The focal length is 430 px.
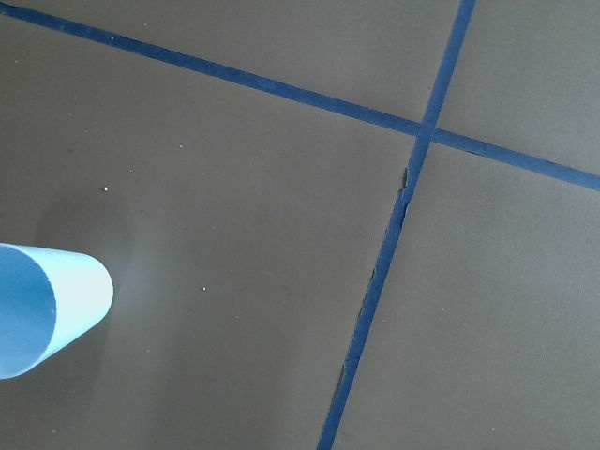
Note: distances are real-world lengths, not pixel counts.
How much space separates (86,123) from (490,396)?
355 mm

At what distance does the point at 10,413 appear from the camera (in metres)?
0.328

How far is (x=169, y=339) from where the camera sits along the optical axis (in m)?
0.320

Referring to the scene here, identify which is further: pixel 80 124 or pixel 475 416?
pixel 80 124

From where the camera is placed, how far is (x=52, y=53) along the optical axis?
1.074 feet

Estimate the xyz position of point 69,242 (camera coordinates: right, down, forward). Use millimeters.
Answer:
(-174, 14, 326)

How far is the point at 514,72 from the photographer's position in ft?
1.000

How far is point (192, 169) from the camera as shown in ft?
1.049

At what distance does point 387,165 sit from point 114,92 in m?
0.209

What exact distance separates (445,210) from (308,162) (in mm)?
103

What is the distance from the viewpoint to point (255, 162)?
31.7cm

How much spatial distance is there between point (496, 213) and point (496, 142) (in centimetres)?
5.0

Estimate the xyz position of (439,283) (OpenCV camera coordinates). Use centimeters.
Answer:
(9.8, 4.3, 30.8)

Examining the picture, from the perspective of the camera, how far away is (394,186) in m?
0.310

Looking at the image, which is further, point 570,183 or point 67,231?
point 67,231

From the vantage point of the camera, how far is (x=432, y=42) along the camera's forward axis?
30.9cm

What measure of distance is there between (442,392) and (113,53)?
345 mm

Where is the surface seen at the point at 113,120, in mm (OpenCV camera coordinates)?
(-140, -77, 324)

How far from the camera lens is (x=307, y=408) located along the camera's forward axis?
313 mm

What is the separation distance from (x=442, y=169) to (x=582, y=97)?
10.9cm
